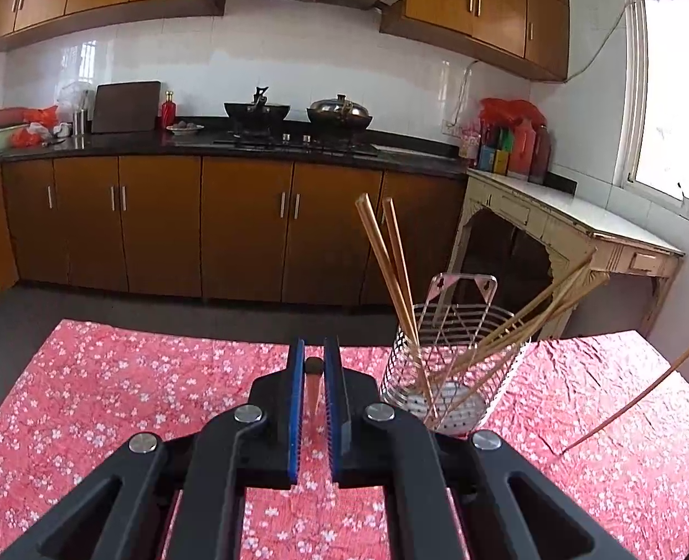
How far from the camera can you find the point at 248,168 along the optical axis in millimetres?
1262

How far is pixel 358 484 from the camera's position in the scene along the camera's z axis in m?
0.070

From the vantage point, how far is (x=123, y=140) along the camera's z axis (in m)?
1.234

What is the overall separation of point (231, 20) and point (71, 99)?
1040mm

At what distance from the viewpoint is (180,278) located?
1438 mm

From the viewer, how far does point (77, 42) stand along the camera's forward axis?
117.2 cm

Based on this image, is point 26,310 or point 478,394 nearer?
point 478,394

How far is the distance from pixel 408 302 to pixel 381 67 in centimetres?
182.9

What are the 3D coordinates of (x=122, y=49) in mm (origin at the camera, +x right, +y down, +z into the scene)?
(-1232, -1296, 1291)

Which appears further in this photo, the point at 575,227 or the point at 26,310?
the point at 26,310

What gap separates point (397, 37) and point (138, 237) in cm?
173.9

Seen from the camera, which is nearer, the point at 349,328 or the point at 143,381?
the point at 143,381

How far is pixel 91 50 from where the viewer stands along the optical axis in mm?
1228

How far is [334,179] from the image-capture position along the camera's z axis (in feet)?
4.433

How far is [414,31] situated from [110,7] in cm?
157.0

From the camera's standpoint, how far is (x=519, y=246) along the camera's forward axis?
1.607m

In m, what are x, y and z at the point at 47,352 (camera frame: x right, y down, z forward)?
(-0.383, 0.103, 0.314)
